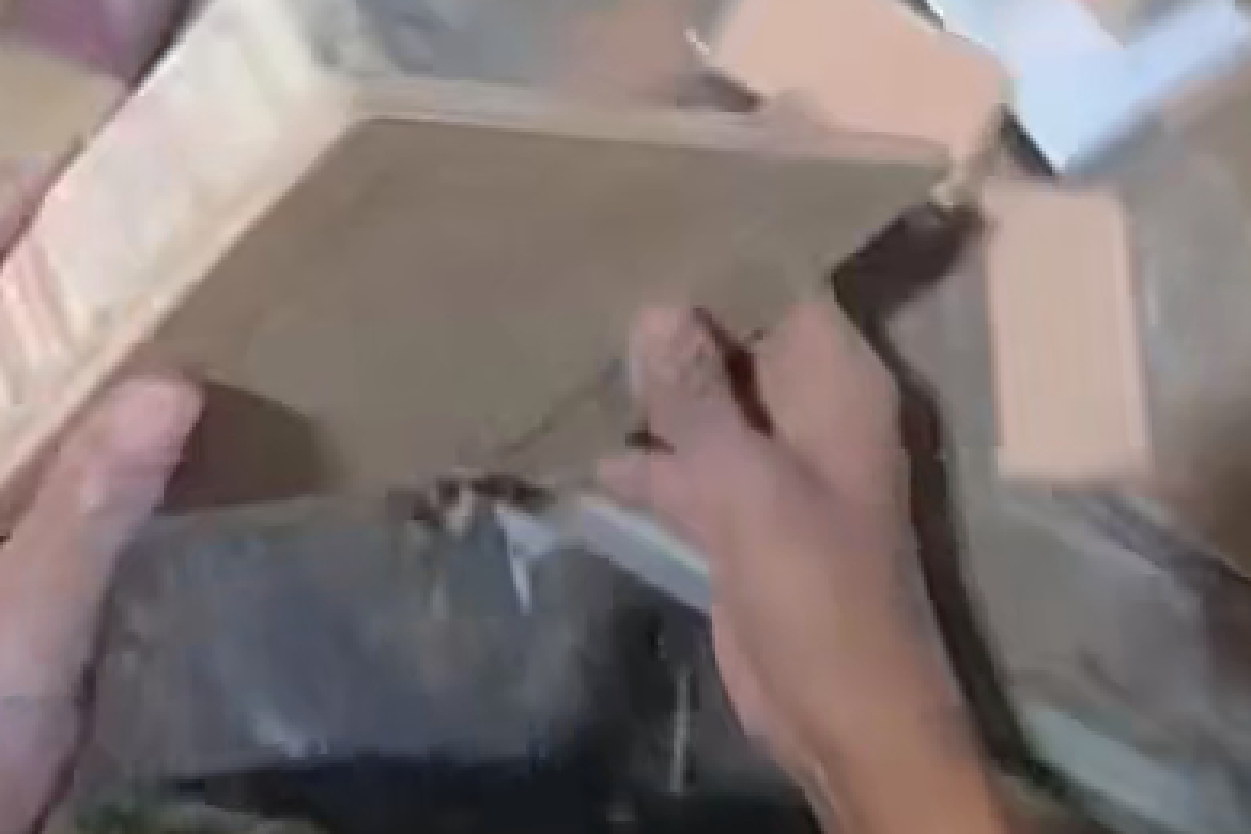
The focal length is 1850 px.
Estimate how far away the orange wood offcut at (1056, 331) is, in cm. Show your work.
Edges: (1056, 185), (1075, 485)
Real size ≈ 8.4 cm
Apparent size = √((1075 − 1056)² + (485 − 185)²) = 301 px
Distance = focal length × real size / apparent size = 1850 × 8.4 / 301 = 51.6 cm
